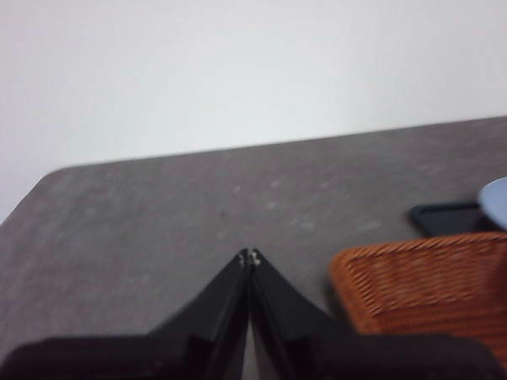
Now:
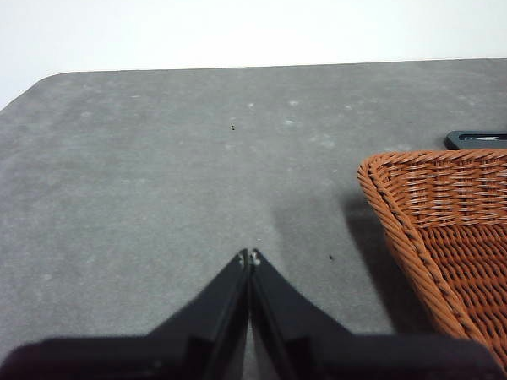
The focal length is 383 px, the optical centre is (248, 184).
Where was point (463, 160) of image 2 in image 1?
[419, 248]
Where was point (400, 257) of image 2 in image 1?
hidden
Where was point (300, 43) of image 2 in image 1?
[277, 124]
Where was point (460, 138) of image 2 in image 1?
[422, 212]
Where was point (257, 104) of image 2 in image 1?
[243, 187]
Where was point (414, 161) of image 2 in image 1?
[378, 254]
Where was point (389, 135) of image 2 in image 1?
[361, 213]
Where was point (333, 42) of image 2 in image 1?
[306, 121]
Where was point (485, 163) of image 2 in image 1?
[438, 250]
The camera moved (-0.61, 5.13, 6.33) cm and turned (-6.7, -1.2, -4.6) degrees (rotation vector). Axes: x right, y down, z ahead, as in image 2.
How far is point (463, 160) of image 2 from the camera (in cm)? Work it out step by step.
In image 1: (419, 248)
Lens distortion: small
Corrected for the turn = (419, 248) rotated by (6.7, 1.2, 4.6) degrees = (422, 217)
Shift in y = 217 − 160 = 57 px
Pixels from centre = 217 − 184 = 33 px
Depth = (focal length × move down − pixels from centre × move ahead) ÷ shift = (383 × 5.13 − 33 × 6.33) ÷ 57 = (1964.79 − 208.89) ÷ 57 = 1755.9 ÷ 57 = 30.8 cm
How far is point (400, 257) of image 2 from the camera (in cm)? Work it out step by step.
In image 1: hidden, so can't triangulate
Depth by eye ≈ 21.9 cm
